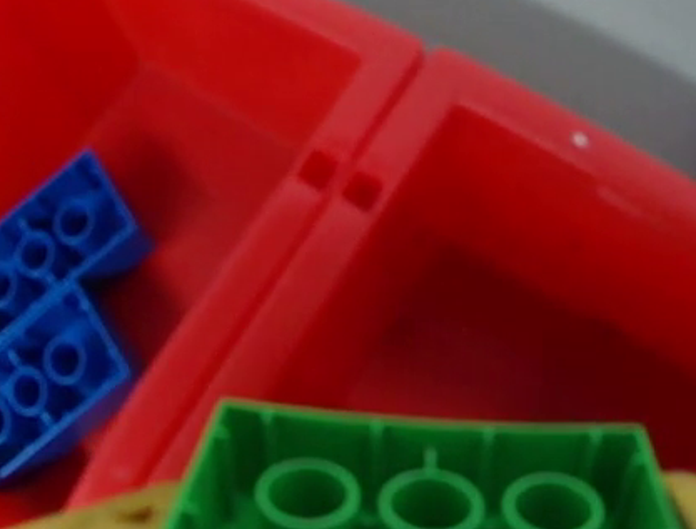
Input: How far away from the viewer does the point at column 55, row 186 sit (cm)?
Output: Close to 19.4 cm.
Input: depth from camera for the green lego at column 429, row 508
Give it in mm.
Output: Roughly 83 mm.
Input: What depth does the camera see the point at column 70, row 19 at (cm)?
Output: Its depth is about 18.6 cm.
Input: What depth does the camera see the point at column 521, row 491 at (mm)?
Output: I'd estimate 79 mm.
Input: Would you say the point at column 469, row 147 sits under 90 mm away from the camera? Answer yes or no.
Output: No.
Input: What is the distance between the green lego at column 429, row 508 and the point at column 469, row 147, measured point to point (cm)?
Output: Just about 8.2 cm.
